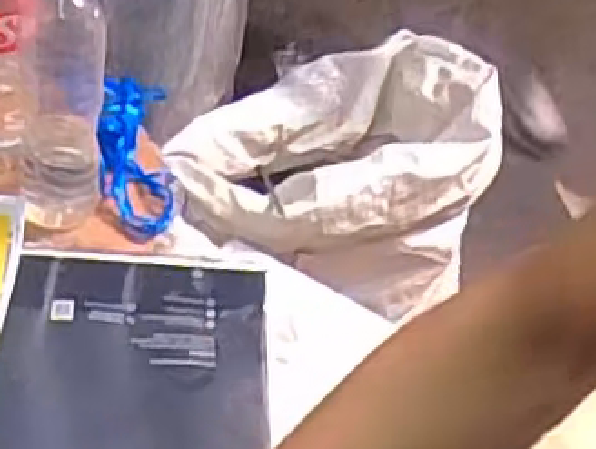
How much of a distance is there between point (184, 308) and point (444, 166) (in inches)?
25.44

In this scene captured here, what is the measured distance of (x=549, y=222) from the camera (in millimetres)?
2388

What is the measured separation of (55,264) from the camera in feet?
2.625

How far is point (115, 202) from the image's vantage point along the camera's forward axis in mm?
1134

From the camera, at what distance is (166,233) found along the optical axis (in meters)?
1.149

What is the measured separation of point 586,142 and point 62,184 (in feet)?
4.956

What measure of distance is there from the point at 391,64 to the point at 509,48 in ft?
1.843

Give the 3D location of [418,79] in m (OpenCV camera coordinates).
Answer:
(0.175, -0.214, 1.554)

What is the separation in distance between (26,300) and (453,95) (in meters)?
0.886

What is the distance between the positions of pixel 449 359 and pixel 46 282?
407mm

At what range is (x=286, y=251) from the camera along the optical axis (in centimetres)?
135.5

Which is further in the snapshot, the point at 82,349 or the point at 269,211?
the point at 269,211

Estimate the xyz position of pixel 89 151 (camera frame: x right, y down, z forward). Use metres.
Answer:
(-0.223, -0.077, 1.106)

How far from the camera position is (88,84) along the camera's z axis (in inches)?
39.89

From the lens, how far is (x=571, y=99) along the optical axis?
227.8 centimetres

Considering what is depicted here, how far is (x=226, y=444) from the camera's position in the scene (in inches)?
29.05

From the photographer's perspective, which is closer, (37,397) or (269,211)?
(37,397)

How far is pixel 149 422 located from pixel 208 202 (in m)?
0.578

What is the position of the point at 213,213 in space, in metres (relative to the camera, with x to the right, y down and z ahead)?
(-0.105, -0.014, 1.297)

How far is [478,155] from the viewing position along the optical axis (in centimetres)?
138.7
